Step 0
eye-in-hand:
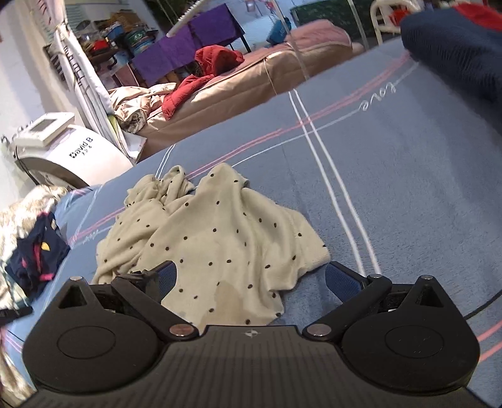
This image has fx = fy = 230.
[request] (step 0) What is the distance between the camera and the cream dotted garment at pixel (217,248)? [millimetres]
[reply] Approximately 247 mm.
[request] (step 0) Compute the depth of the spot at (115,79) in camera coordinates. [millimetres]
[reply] Approximately 1798 mm.
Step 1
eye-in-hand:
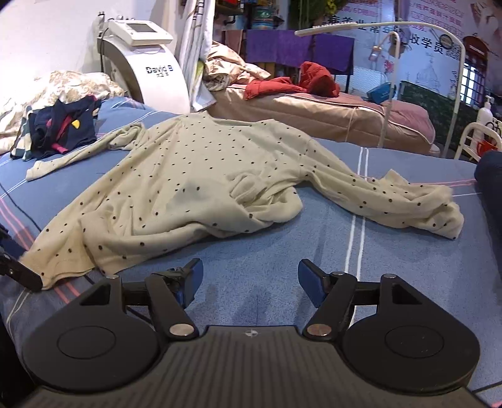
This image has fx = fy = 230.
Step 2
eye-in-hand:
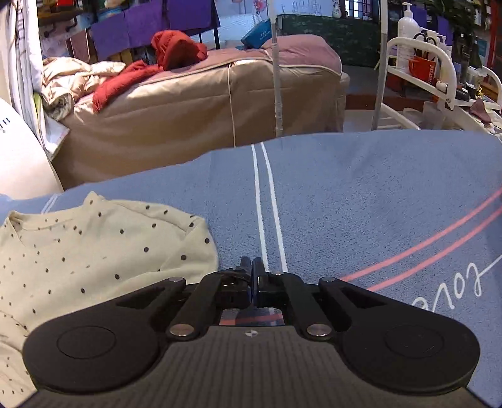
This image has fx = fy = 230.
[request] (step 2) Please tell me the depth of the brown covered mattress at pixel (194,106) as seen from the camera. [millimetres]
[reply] Approximately 808 mm.
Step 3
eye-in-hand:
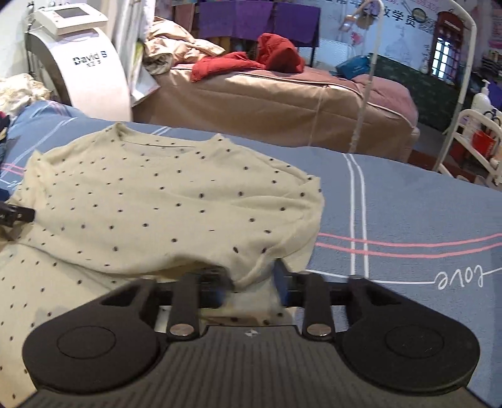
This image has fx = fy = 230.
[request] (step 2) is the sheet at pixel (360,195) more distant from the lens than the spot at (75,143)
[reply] Nope.
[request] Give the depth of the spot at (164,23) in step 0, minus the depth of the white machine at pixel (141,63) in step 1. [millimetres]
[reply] 1521 mm.
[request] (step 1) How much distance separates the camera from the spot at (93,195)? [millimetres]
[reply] Approximately 275 mm.
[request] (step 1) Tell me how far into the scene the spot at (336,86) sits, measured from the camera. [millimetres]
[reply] Approximately 1113 mm.
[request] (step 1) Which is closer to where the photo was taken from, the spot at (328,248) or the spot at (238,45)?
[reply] The spot at (328,248).
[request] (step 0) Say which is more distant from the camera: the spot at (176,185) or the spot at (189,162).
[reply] The spot at (189,162).
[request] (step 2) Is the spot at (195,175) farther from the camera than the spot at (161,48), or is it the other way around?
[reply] The spot at (161,48).
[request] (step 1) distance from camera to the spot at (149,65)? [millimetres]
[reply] Approximately 923 mm.
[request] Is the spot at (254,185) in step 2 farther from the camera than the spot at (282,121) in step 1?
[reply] Nope.
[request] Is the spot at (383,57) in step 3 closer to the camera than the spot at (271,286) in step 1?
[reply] Nope.
